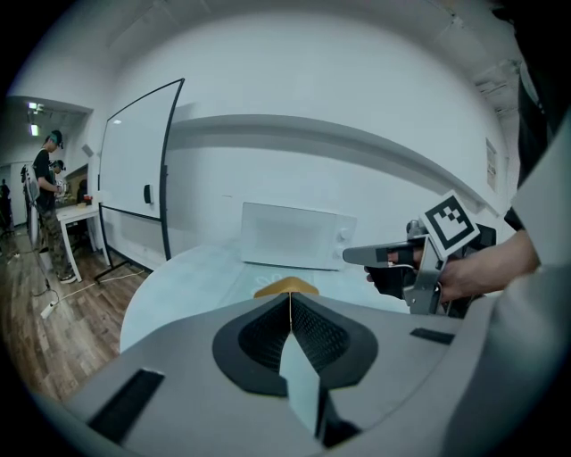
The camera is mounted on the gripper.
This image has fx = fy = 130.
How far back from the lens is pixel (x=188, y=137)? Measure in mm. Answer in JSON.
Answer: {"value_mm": 798}
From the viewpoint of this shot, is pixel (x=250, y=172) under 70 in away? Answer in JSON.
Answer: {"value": true}
